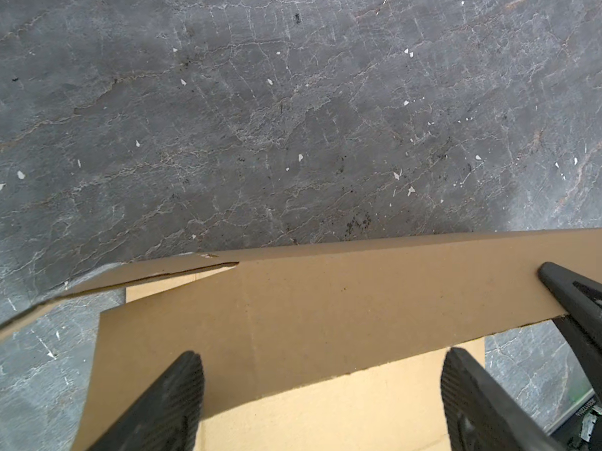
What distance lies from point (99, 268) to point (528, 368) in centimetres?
51.0

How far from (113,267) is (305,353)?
0.659 feet

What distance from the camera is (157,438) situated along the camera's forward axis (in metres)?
0.084

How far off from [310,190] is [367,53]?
0.481 ft

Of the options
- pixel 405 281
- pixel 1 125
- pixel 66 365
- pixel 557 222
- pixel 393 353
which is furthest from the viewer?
pixel 557 222

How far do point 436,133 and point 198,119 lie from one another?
0.257 metres

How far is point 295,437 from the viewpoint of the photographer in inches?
12.43

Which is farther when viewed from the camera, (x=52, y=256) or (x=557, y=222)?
(x=557, y=222)

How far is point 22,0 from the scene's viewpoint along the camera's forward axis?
22.6 centimetres

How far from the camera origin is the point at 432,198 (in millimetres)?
371

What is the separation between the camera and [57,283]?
0.831 ft

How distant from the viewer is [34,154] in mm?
239

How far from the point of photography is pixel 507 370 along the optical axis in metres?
0.437

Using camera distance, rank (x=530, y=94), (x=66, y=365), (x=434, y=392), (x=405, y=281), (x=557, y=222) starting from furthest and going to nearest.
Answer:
(x=557, y=222) > (x=530, y=94) > (x=434, y=392) > (x=66, y=365) > (x=405, y=281)

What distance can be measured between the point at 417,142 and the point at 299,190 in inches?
5.85

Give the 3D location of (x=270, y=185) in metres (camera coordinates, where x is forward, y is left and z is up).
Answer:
(0.301, 0.027, 0.035)

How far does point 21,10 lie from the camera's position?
0.742ft

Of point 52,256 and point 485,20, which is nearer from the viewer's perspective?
point 52,256

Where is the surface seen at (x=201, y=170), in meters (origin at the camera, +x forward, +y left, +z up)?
(0.279, 0.081, 0.044)

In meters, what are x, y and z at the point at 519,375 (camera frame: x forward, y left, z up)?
(0.448, -0.288, -0.182)

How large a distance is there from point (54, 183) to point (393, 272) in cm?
23.8

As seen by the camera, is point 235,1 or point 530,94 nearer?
point 235,1

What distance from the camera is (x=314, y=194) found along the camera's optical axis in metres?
0.317
